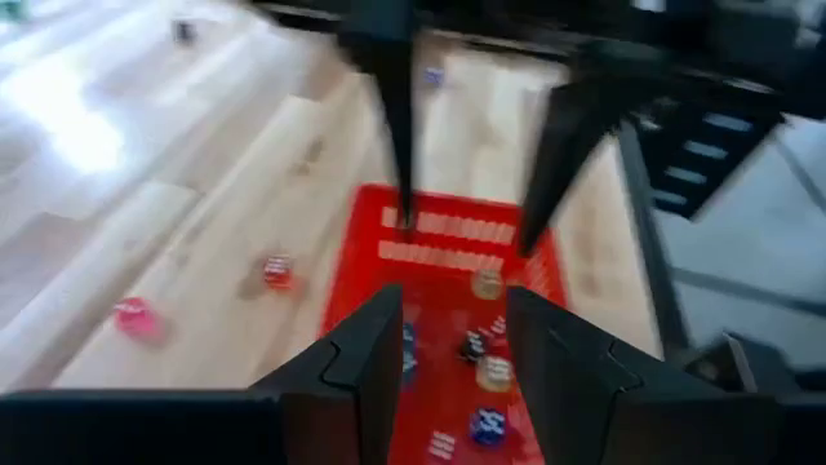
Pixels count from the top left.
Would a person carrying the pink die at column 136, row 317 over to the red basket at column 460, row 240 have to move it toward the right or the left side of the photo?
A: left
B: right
B

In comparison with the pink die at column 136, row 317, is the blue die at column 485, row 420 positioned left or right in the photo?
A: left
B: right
B

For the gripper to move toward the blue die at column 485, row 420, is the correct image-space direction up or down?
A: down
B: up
A

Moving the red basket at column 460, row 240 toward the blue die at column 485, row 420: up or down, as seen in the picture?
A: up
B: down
B

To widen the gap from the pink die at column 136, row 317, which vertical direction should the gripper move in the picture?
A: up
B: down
A

